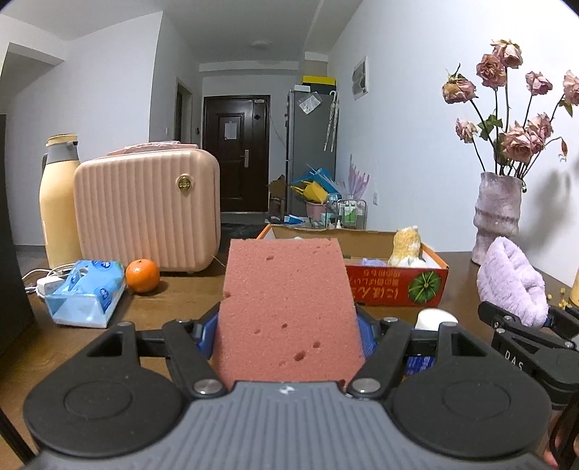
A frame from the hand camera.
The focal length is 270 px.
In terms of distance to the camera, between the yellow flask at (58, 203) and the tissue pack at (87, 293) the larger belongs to the yellow flask.
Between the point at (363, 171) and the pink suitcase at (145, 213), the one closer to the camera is the pink suitcase at (145, 213).
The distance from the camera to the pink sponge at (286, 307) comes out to 12.6 cm.
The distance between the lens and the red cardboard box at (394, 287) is 39.7 cm.
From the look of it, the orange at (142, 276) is 40.8 cm from the camera.
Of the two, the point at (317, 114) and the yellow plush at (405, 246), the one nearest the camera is the yellow plush at (405, 246).
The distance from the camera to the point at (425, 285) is 39.1 cm.
